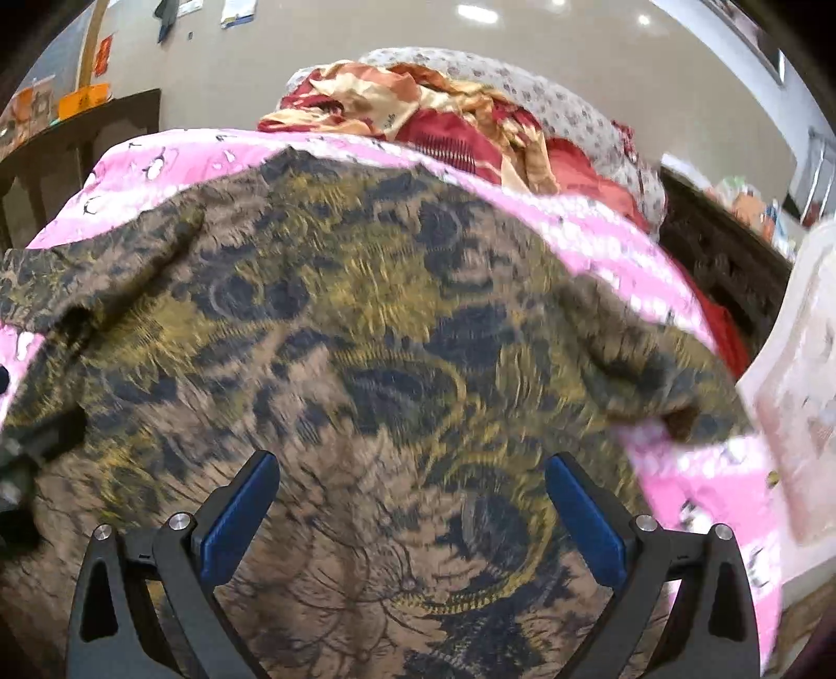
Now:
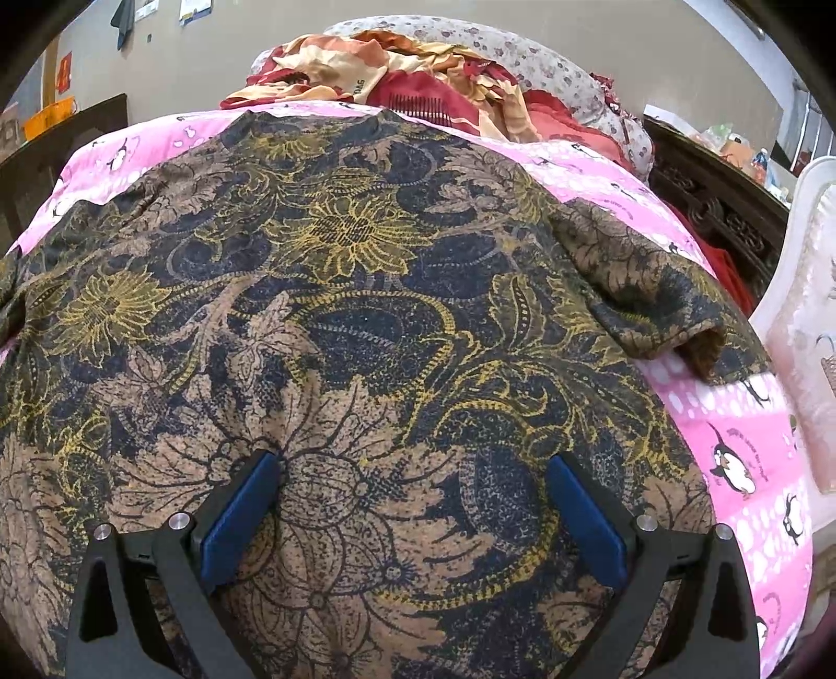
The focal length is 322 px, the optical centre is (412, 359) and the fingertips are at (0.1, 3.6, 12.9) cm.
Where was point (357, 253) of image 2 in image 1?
[387, 317]
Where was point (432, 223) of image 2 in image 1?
[453, 291]
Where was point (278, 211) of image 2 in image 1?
[315, 261]
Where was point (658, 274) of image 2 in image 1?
[646, 354]
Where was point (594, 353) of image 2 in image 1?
[579, 422]
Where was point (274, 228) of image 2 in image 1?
[312, 278]
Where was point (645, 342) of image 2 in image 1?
[627, 412]
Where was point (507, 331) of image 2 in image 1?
[509, 400]
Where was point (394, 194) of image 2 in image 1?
[422, 258]
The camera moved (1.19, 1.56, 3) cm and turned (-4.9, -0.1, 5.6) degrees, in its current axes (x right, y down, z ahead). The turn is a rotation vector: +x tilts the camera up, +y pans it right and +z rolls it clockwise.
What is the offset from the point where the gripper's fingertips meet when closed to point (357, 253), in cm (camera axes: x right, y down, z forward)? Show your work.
Same point in image 1: (387, 317)
Lens distortion: too large to triangulate
Depth by eye ~ 17.0 cm
Right of the camera ~ -3.1 cm
Down from the camera ~ -5.9 cm
From the fingertips = (right, down, depth) - fingertips = (-3.1, -5.9, 17.0) - (0.1, 3.6, 12.9) = (-3.2, -9.5, 4.1) cm
Between the fingers? no
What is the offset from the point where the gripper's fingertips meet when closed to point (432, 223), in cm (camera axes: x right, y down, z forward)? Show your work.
Same point in image 1: (453, 291)
Lens distortion: too large to triangulate
Depth by eye ~ 19.1 cm
Right of the camera ~ 1.2 cm
Down from the camera ~ -8.7 cm
From the fingertips = (right, down, depth) - fingertips = (1.2, -8.7, 19.1) - (0.1, 3.6, 12.9) = (1.1, -12.3, 6.2) cm
Between the fingers? no
